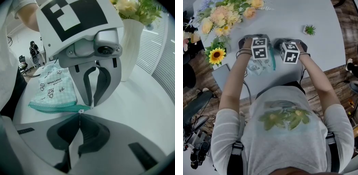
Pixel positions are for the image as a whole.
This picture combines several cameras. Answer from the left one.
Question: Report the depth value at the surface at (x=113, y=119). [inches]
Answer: 4.3 inches

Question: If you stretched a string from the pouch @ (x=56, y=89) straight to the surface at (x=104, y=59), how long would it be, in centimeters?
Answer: 13.3 centimeters

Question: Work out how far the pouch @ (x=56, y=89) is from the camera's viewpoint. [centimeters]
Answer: 12.3 centimeters

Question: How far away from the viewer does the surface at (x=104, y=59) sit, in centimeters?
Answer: 9.0 centimeters

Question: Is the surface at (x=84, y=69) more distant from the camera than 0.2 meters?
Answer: no

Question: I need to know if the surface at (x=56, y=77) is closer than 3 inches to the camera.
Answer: no

